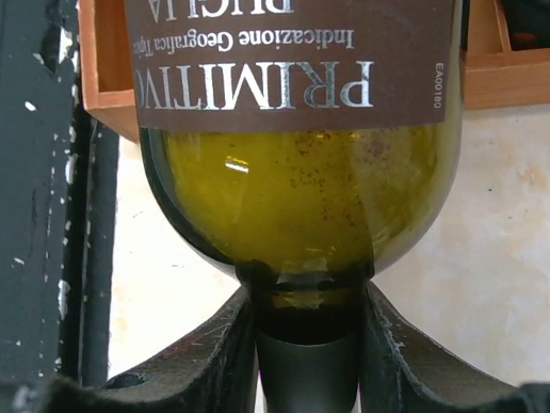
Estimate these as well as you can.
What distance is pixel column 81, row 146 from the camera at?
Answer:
9.6 inches
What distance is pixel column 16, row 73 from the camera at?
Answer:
9.9 inches
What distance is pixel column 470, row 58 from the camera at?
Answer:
7.1 inches
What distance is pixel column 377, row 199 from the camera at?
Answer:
3.9 inches
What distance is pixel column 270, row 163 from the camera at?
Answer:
3.8 inches
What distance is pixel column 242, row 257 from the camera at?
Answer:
4.3 inches
